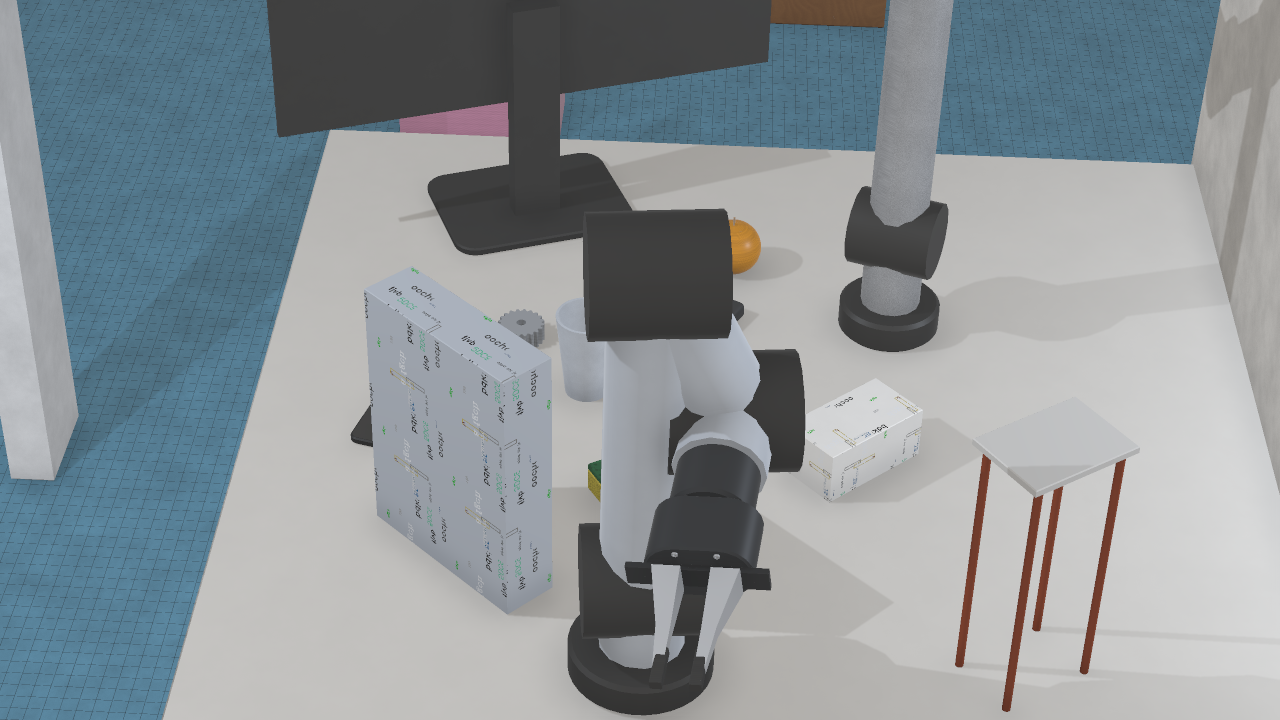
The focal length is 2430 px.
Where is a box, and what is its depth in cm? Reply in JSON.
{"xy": [858, 439], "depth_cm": 245.7}
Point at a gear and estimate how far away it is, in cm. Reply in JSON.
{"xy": [525, 325], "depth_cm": 267.0}
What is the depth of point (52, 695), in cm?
342.7
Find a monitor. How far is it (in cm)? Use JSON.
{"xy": [497, 64], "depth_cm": 276.9}
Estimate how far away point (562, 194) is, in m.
2.91
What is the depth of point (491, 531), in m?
2.28
